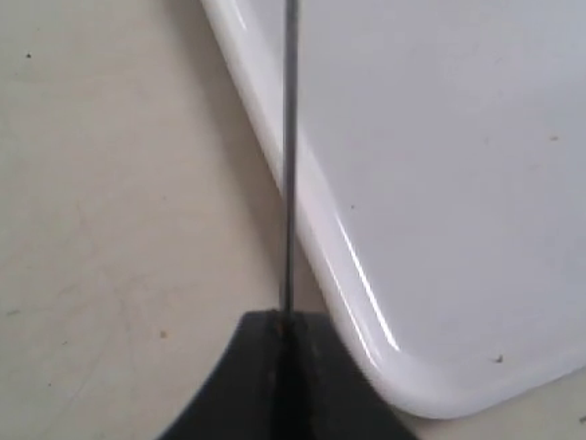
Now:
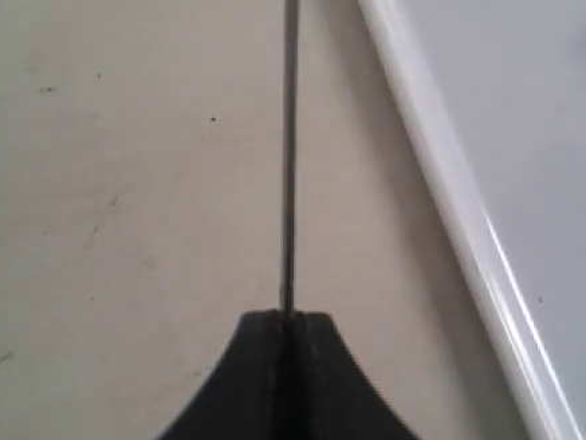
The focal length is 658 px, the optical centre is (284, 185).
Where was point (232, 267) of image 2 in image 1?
[50, 203]
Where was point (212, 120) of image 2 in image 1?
[27, 56]
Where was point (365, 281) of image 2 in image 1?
[185, 205]
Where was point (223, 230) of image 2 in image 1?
[39, 166]
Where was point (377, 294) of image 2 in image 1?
[197, 217]
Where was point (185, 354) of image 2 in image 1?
[2, 293]
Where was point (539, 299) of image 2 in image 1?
[351, 208]
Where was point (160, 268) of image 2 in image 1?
out of view
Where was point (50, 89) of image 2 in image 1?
out of view
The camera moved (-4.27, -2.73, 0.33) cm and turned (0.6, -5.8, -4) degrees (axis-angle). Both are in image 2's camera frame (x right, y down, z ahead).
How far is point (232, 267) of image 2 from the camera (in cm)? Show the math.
Same point in image 1: (50, 203)
Lens distortion: small
Without the rotation = (50, 203) rotated by (-0.6, 5.8, 4) degrees = (122, 196)
Parallax in x = 122 - 232 = -110 px
Pixels from centre = 122 - 284 = -162 px
Depth = (focal length × move right - pixels from centre × move ahead) / parallax = (658 × (-4.27) - (-162) × 0.33) / (-110) = (-2809.66 - (-53.46)) / (-110) = -2756.2 / (-110) = 25.1 cm
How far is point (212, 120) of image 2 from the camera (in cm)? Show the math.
Same point in image 1: (27, 56)
Lens distortion: small
Without the rotation = (27, 56) rotated by (-0.6, 5.8, 4) degrees = (110, 52)
Parallax in x = 110 - 212 = -102 px
Pixels from centre = 110 - 284 = -174 px
Depth = (focal length × move right - pixels from centre × move ahead) / parallax = (658 × (-4.27) - (-174) × 0.33) / (-102) = (-2809.66 - (-57.42)) / (-102) = -2752.24 / (-102) = 27.0 cm
